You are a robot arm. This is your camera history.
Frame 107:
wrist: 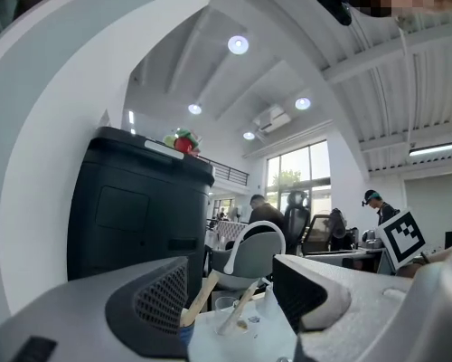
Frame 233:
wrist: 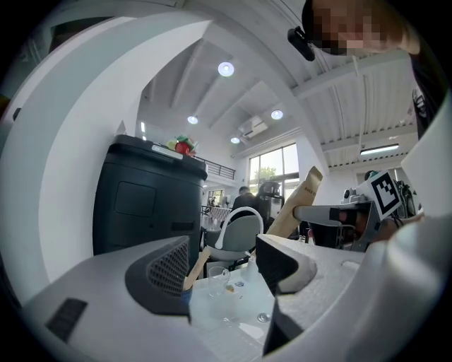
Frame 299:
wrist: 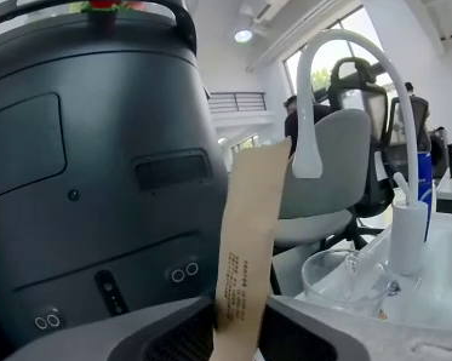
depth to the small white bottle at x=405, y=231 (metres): 0.19
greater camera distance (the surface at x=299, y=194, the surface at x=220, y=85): surface at x=220, y=85
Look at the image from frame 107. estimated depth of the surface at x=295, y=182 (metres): 5.61
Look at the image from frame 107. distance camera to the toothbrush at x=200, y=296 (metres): 0.26
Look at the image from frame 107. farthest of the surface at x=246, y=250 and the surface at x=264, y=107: surface at x=264, y=107
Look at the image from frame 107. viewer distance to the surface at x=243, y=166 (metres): 7.52
